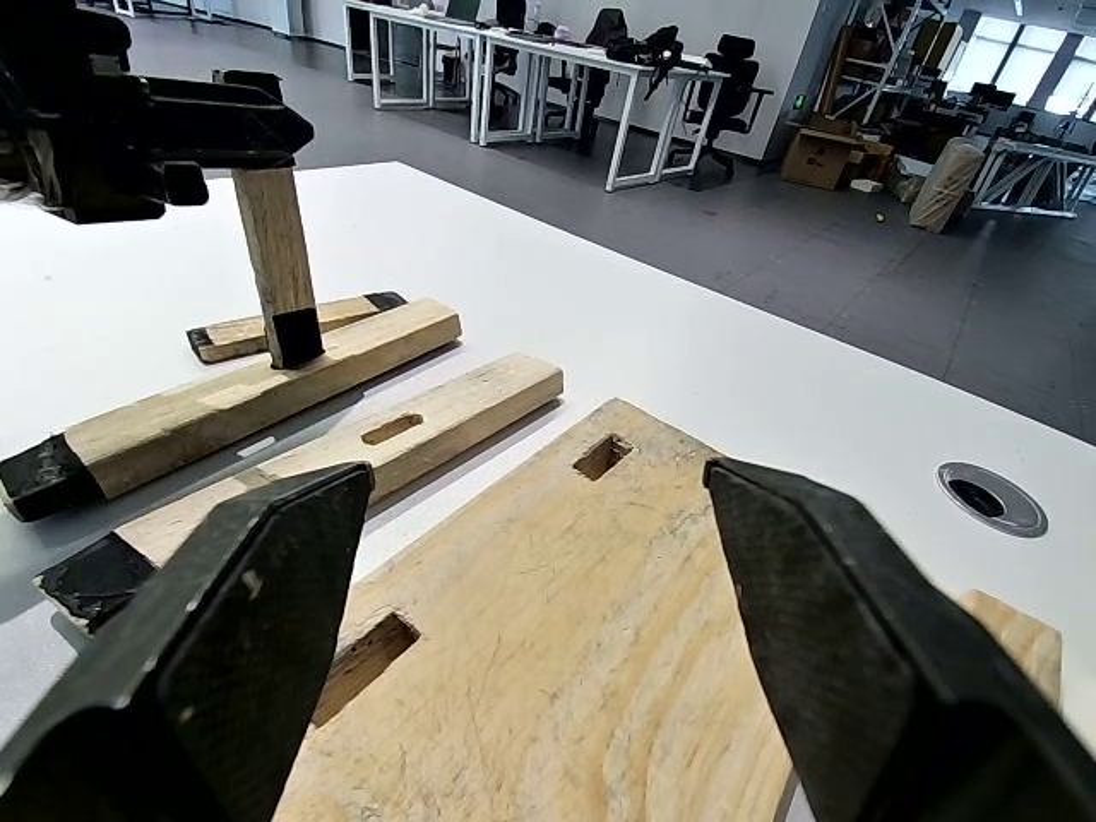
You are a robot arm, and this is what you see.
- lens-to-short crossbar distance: 24.2 centimeters
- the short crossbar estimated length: 9.1 centimeters
